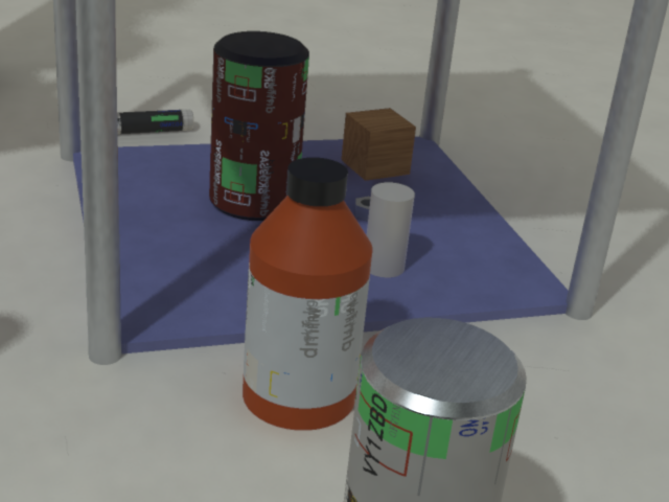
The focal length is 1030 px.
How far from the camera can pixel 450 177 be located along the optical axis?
0.838 metres

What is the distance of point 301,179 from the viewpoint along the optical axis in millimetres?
501

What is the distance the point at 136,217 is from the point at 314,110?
0.281 metres

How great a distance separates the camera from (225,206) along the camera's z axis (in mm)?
739

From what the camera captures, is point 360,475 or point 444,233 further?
point 444,233

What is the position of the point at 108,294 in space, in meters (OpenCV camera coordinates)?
(-0.124, 0.024, 0.566)

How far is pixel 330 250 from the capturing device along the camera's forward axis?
0.508 meters

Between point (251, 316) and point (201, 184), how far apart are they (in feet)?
0.885

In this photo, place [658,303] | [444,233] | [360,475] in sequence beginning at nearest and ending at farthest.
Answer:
1. [360,475]
2. [658,303]
3. [444,233]

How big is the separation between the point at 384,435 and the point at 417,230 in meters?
0.368

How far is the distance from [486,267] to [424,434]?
13.34 inches

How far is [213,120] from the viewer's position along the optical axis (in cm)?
72.2

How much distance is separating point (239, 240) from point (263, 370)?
0.190 metres

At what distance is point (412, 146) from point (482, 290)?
18.1cm

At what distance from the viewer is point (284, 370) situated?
1.753ft

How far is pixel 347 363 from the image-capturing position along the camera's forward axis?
1.782 feet

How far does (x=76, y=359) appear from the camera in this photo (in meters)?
0.591

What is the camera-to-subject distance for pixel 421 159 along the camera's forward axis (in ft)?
2.838

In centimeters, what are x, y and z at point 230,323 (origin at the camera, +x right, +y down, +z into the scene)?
(-6.3, 4.4, 62.3)

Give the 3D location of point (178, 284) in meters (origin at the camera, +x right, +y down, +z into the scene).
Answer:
(-0.100, 0.022, 0.657)

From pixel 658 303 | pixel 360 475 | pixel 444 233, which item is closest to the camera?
pixel 360 475

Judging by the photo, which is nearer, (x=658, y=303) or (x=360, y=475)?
(x=360, y=475)
